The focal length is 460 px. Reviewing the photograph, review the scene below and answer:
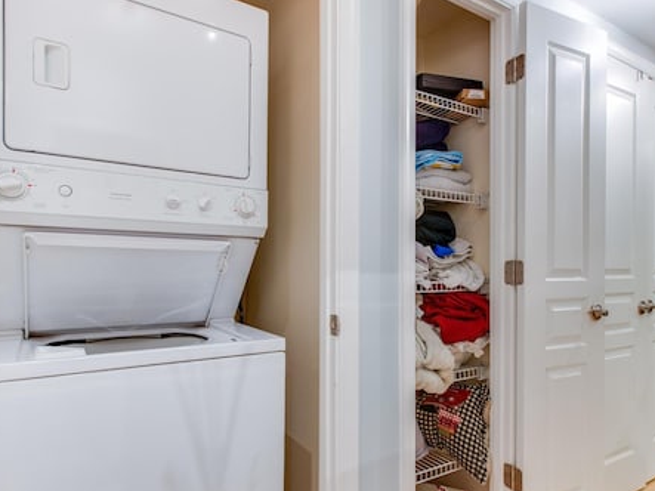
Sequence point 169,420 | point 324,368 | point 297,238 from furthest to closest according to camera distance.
point 297,238 > point 324,368 > point 169,420

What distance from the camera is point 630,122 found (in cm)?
222

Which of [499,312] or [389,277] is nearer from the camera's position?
[389,277]

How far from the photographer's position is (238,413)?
3.87ft

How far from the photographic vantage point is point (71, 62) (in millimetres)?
1175

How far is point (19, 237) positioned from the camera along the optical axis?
1.18 m

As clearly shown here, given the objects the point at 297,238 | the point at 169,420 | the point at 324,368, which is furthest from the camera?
the point at 297,238

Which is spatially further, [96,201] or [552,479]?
[552,479]

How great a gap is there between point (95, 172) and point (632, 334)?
2410mm

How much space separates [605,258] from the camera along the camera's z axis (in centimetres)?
204

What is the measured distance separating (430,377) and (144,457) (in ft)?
3.40

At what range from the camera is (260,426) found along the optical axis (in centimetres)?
121

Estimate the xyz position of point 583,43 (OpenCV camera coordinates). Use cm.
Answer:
(107, -84, 184)

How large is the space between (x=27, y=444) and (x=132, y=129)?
0.77 metres

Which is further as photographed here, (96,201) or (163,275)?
(163,275)

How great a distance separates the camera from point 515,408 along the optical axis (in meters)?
1.68

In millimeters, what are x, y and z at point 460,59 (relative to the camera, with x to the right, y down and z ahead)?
(617, -850, 2087)

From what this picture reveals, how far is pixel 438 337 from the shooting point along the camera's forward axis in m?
1.74

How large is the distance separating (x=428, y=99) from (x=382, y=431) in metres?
1.25

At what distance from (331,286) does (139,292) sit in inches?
23.2

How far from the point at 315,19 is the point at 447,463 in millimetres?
1699

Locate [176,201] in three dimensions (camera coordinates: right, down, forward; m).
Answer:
(-0.41, -0.12, 1.30)

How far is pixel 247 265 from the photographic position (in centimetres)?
153
